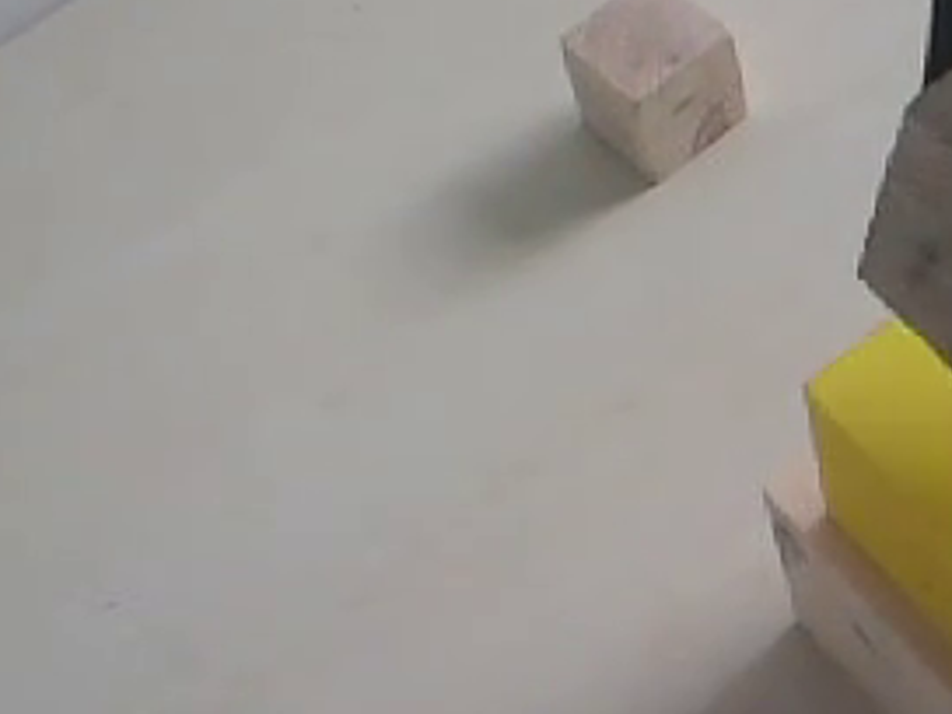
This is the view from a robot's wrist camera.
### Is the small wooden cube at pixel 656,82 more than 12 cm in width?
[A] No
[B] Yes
A

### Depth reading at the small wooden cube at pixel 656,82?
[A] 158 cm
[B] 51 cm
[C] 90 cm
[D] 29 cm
B

